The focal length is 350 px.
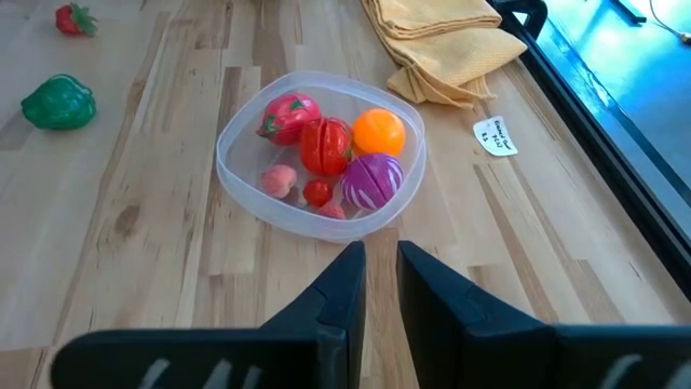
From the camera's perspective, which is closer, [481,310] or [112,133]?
[481,310]

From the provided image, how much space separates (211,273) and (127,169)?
147 mm

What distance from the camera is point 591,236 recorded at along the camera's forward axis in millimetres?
334

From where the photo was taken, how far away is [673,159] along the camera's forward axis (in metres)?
1.956

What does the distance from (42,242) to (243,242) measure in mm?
163

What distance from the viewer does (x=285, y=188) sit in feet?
1.010

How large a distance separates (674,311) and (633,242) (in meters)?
0.066

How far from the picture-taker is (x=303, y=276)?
0.941 feet

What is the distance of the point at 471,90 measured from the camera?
0.439 m

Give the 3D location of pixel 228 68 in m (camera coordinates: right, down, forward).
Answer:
(-0.157, -0.164, 0.443)

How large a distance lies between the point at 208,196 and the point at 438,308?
0.981 feet

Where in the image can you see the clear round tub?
(240, 175)

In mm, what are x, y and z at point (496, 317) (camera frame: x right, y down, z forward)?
(25, 21, 61)

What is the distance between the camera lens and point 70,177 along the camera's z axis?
32.5cm

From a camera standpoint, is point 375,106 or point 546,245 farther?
point 375,106

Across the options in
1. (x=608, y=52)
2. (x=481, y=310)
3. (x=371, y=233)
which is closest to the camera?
(x=481, y=310)

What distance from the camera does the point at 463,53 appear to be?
464 mm

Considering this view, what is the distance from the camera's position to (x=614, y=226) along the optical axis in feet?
1.126
